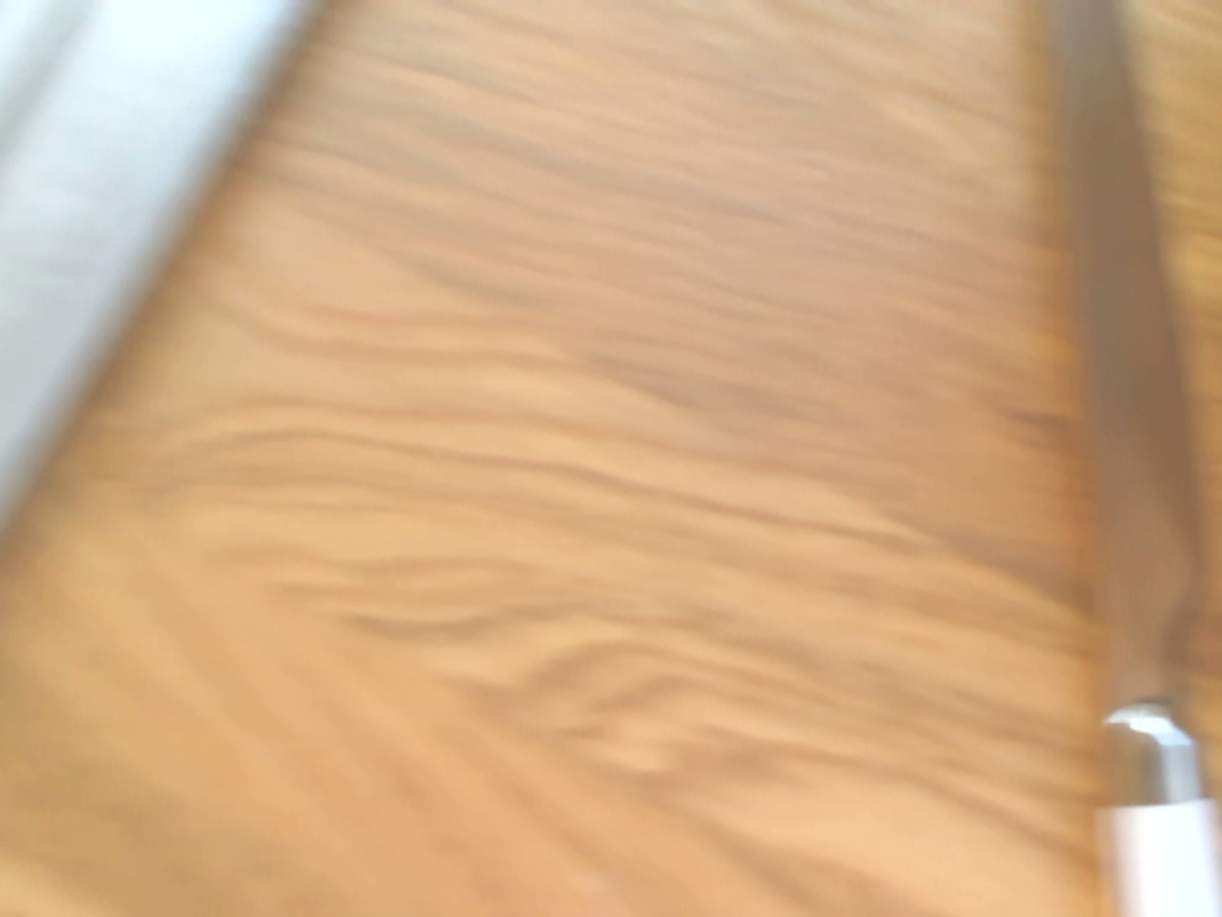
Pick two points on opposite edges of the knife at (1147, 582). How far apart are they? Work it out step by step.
Real span: about 1.5 cm
Endpoints: (1100, 587), (1201, 577)
Span in pixels = sqrt((1201 - 1100)^2 + (587 - 577)^2) = 101 px
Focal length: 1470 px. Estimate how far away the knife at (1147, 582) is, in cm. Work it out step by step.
Depth = focal length * real span / span in pixels = 1470 * 1.5 / 101 = 21.8 cm
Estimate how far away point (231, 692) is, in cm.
21.3
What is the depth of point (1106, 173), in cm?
21.7
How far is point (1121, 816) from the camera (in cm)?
20.9
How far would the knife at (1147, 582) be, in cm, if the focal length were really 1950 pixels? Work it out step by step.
Depth = focal length * real span / span in pixels = 1950 * 1.5 / 101 = 29.0 cm
